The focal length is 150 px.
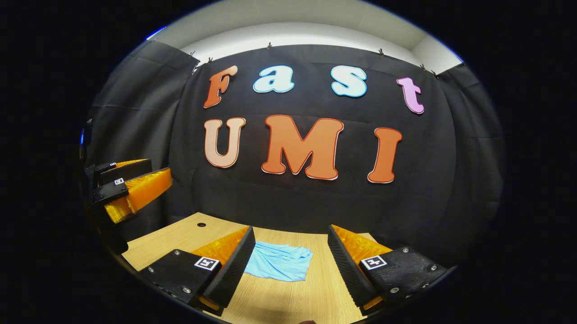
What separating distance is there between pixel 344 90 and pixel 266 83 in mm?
434

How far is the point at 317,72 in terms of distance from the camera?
25.29 inches

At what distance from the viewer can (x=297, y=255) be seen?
472 millimetres

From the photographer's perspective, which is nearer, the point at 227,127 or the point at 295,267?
the point at 295,267

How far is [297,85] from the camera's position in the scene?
2.168ft

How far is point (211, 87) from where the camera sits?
2.515ft

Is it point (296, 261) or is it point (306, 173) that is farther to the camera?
point (306, 173)

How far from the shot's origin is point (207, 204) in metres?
0.751

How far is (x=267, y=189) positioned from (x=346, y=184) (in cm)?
37.9

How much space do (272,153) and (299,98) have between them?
348mm

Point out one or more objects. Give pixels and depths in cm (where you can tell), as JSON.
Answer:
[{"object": "table", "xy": [311, 293]}, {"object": "black cloth wall", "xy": [292, 203], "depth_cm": 67.9}]

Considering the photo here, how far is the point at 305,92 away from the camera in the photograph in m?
0.654

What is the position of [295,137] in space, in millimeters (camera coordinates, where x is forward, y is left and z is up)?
(652, -27, 150)

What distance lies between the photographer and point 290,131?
2.152ft

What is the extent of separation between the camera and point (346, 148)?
0.619 metres

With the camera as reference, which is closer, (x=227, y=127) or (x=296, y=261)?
(x=296, y=261)

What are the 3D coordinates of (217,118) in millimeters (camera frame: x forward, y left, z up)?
(737, 432, 324)
